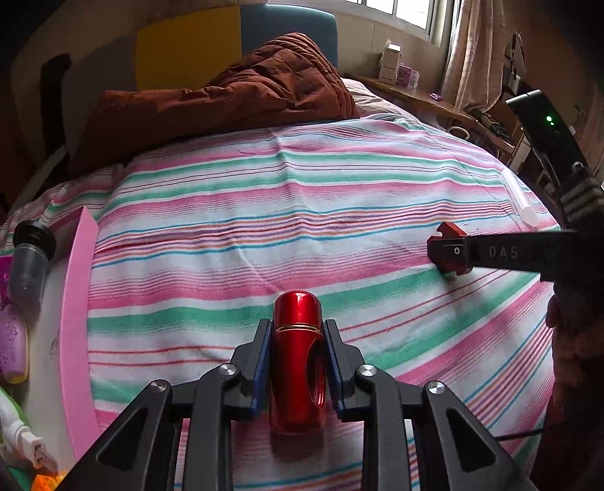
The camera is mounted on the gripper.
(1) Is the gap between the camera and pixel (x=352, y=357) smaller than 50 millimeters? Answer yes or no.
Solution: no
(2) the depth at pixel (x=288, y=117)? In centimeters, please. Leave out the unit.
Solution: 29.8
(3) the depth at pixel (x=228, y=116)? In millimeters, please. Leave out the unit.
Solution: 262
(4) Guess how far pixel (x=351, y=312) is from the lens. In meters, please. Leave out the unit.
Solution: 0.138
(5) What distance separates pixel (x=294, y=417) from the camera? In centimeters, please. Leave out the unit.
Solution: 7.7
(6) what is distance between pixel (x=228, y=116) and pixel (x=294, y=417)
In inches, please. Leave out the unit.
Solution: 13.1
